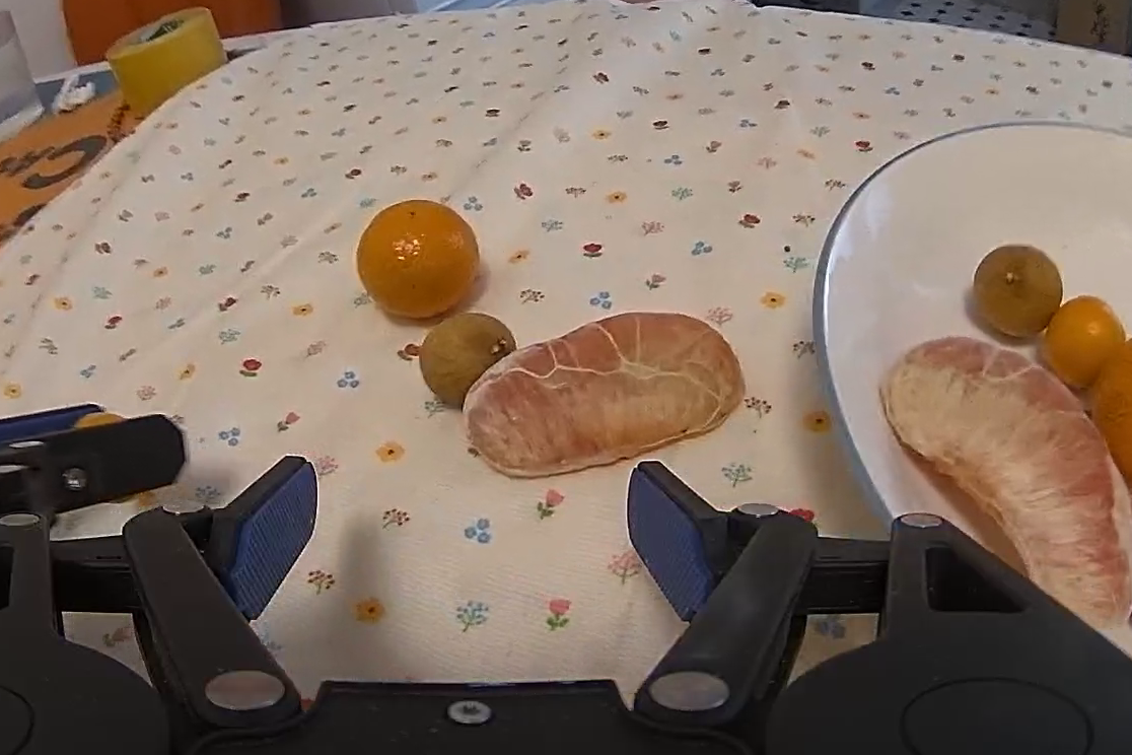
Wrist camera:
Dragging the mouse pointer from the peeled pink pomelo segment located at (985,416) to the orange located at (416,251) in this image, which way would it move, left or right?
Left
With one ping from a sonar on the camera, would it pick up the echo off the orange located at (416,251) before the one off the peeled pink pomelo segment?
No
Starting at the peeled pink pomelo segment in the picture, which direction, right or left, leads horizontally to the orange located at (416,251)?
Left
Trimming the image from the top edge downward, which of the orange located at (416,251) or the peeled pink pomelo segment stays visible longer?
The peeled pink pomelo segment
Using the usual image convention with the origin at the top-left corner, which has a greater row index: the orange located at (416,251) or the peeled pink pomelo segment?
The peeled pink pomelo segment
